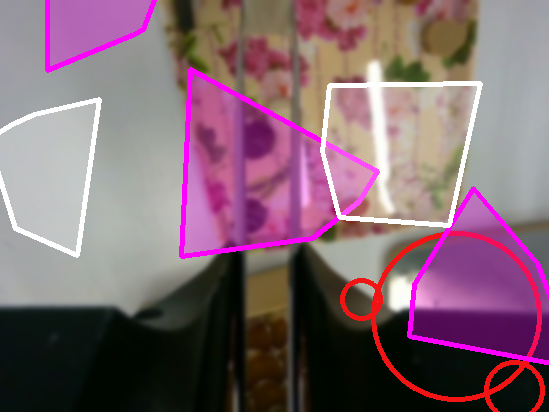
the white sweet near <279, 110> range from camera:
0.25 metres
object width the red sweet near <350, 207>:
0.02 metres
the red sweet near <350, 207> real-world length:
0.03 metres
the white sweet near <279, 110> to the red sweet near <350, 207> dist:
0.10 metres
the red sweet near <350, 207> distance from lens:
0.29 metres
